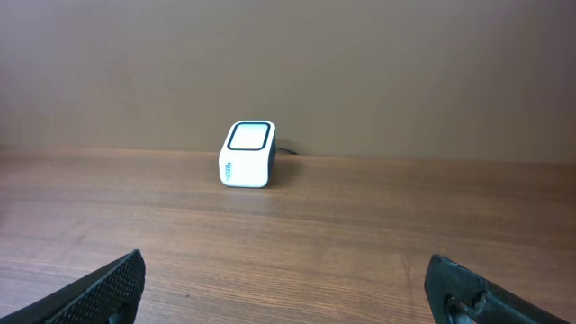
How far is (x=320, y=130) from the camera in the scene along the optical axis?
618 mm

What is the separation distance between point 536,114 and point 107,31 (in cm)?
86.1

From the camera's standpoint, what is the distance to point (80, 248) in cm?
39.3

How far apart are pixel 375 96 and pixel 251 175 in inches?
11.17

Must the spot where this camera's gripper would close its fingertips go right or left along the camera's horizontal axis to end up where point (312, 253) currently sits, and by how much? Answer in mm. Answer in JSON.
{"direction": "right", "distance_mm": 35}

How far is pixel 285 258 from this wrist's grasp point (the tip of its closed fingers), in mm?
279

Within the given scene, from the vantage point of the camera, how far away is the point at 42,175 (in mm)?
617

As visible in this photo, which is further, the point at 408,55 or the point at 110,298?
the point at 408,55

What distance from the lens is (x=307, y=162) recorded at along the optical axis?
0.61 meters

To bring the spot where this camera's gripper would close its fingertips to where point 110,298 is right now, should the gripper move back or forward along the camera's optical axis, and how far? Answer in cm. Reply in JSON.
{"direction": "back", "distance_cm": 1.8}

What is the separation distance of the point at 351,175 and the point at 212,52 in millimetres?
370

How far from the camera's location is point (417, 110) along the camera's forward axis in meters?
0.56

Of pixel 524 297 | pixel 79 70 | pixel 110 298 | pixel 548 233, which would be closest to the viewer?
pixel 110 298

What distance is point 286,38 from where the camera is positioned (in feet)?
1.81

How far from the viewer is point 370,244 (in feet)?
1.23

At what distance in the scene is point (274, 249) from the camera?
1.229ft

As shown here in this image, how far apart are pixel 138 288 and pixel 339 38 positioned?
1.761 feet

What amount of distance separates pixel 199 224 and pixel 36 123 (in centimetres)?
65.0

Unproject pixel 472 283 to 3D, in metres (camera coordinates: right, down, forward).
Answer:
(0.047, 0.031, 0.073)

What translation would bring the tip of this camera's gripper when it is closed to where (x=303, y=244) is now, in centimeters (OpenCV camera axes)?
(2.4, 7.5, 28.8)

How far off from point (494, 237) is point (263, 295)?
30.7 cm

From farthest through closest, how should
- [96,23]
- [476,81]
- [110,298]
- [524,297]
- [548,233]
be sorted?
1. [96,23]
2. [476,81]
3. [548,233]
4. [524,297]
5. [110,298]

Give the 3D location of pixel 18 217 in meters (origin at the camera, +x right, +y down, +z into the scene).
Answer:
(-0.437, 0.092, 0.474)

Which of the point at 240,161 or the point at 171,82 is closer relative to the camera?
the point at 240,161

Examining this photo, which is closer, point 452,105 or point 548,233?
point 548,233

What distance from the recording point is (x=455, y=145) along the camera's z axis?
1.896 feet

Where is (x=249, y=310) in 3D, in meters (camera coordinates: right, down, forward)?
(-0.036, 0.152, 0.294)
